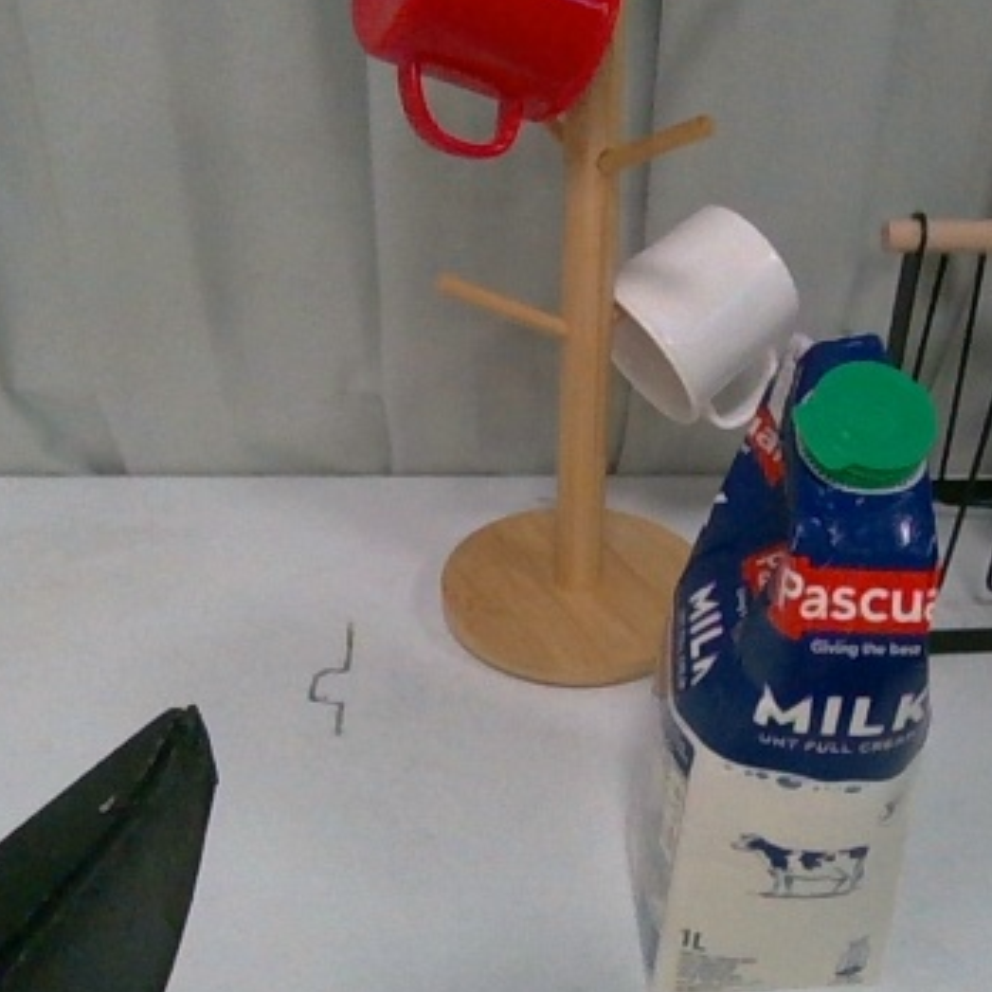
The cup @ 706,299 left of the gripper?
no
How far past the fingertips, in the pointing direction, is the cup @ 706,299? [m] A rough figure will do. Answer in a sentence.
The cup @ 706,299 lies ahead of the gripper tips, along the gripper axis, by 0.35 m.
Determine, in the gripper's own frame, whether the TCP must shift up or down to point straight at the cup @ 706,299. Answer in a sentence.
For pointing at the cup @ 706,299, the required vertical shift in the gripper's own frame is down.
